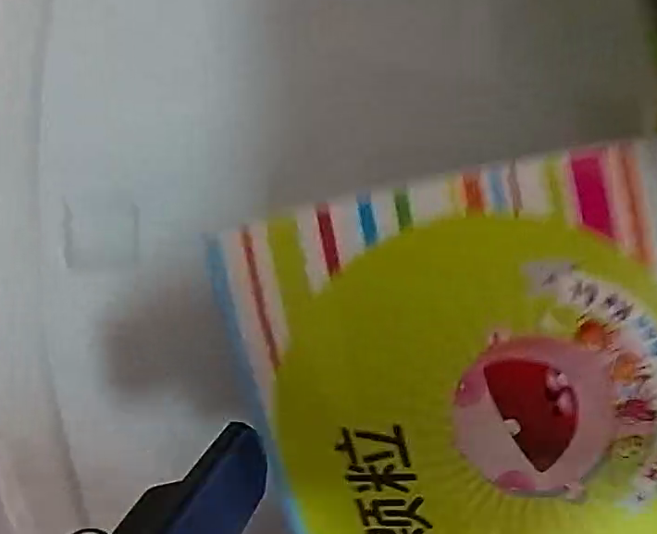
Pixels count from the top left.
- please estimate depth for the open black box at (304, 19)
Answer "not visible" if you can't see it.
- not visible
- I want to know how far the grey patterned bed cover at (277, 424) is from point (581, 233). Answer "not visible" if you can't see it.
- not visible
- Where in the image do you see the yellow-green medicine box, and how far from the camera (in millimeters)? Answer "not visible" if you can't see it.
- (490, 440), 86 millimeters
